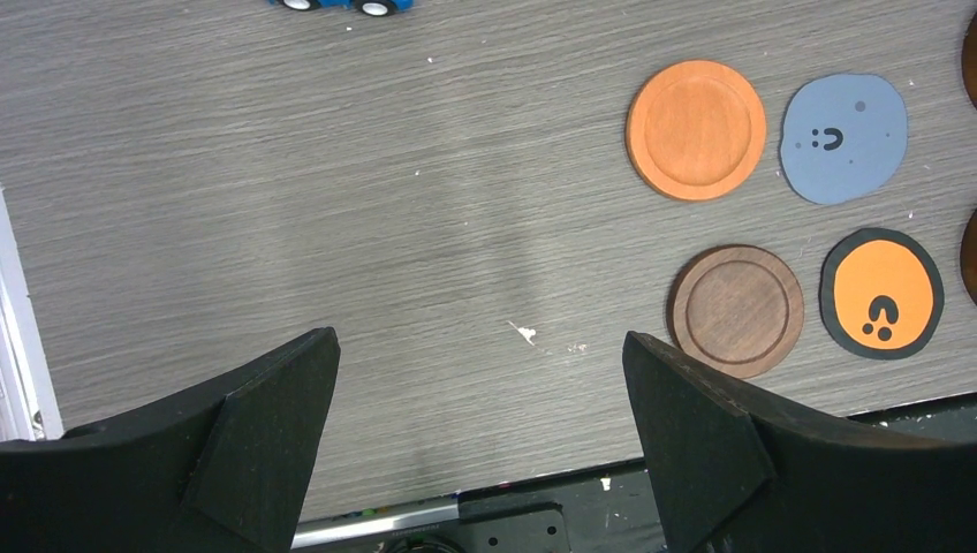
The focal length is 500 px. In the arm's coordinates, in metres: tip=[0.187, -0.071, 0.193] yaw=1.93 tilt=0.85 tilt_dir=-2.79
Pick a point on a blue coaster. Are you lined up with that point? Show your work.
Blue coaster: at (846, 120)
Going straight down, the gripper lands at: (479, 298)
Error right in the picture ≈ 0.241 m
Error up in the picture ≈ 0.119 m
Picture right, in the arm's axes = (cos(yaw), sin(yaw)) = (cos(1.93), sin(1.93)) = (-0.352, 0.936)
Picture up, in the arm's axes = (-sin(yaw), cos(yaw)) = (-0.936, -0.352)
Move = error right · picture right + error up · picture up = 0.241 · (-0.352, 0.936) + 0.119 · (-0.936, -0.352) = (-0.196, 0.184) m
Target = tip + move = (0.187, -0.071) + (-0.196, 0.184) = (-0.009, 0.113) m
Length of the move = √((-0.196)² + 0.184²) = 0.269 m
Lined up (within 0.02 m)? 0.269 ≥ 0.02, so no
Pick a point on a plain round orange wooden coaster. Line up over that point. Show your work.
Plain round orange wooden coaster: at (697, 120)
Going straight down, the gripper lands at: (479, 298)
Error right in the picture ≈ 0.140 m
Error up in the picture ≈ 0.116 m
Picture right, in the arm's axes = (cos(yaw), sin(yaw)) = (cos(1.93), sin(1.93)) = (-0.352, 0.936)
Picture up, in the arm's axes = (-sin(yaw), cos(yaw)) = (-0.936, -0.352)
Move = error right · picture right + error up · picture up = 0.140 · (-0.352, 0.936) + 0.116 · (-0.936, -0.352) = (-0.158, 0.090) m
Target = tip + move = (0.187, -0.071) + (-0.158, 0.090) = (0.029, 0.019) m
Length of the move = √((-0.158)² + 0.090²) = 0.182 m
Lined up before moving (within 0.02 m)? 0.182 ≥ 0.02, so no
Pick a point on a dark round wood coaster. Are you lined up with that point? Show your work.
Dark round wood coaster: at (737, 298)
Going straight down, the gripper lands at: (479, 298)
Error right in the picture ≈ 0.170 m
Error up in the picture ≈ 0.001 m
Picture right, in the arm's axes = (cos(yaw), sin(yaw)) = (cos(1.93), sin(1.93)) = (-0.352, 0.936)
Picture up, in the arm's axes = (-sin(yaw), cos(yaw)) = (-0.936, -0.352)
Move = error right · picture right + error up · picture up = 0.170 · (-0.352, 0.936) + 0.001 · (-0.936, -0.352) = (-0.061, 0.159) m
Target = tip + move = (0.187, -0.071) + (-0.061, 0.159) = (0.126, 0.088) m
Length of the move = √((-0.061)² + 0.159²) = 0.170 m
Lined up (within 0.02 m)? 0.170 ≥ 0.02, so no
